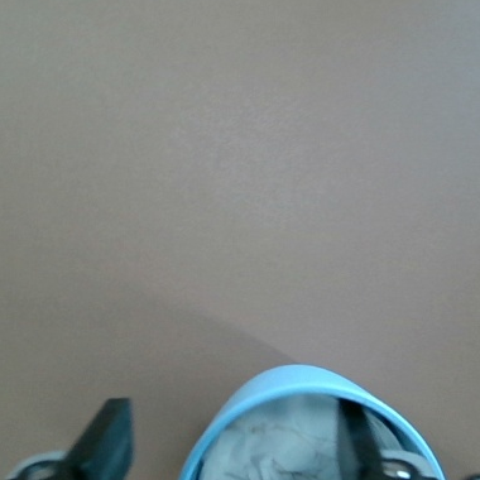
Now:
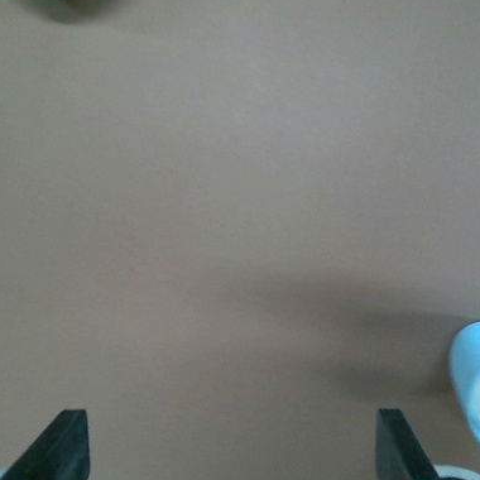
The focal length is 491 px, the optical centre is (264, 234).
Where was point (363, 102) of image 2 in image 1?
out of view
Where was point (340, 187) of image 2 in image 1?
[158, 75]
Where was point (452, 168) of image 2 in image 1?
[331, 107]
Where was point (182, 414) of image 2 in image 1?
out of view
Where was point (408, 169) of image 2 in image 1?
[266, 85]
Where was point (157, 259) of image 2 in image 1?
out of view
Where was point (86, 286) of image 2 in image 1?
out of view
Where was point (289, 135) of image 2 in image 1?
out of view
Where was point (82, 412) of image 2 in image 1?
on the gripper
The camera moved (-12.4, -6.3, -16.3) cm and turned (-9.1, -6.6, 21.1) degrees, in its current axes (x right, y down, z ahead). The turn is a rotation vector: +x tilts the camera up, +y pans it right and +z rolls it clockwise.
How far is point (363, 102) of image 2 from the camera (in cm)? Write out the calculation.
Same point in image 1: out of view, so can't triangulate
Estimated depth ≈ 40.0 cm
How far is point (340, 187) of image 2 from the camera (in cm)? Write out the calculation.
Same point in image 1: (158, 75)
Lens distortion: small
Without the rotation = (158, 75) rotated by (9.1, 6.6, -21.1) degrees = (144, 32)
Shift in x = 144 − 340 = -196 px
Pixels from centre = 144 − 264 = -120 px
Depth = (focal length × move right − pixels from centre × move ahead) / shift = (491 × (-12.4) − (-120) × (-16.3)) / (-196) = (-6088.4 − 1956) / (-196) = -8044.4 / (-196) = 41.0 cm
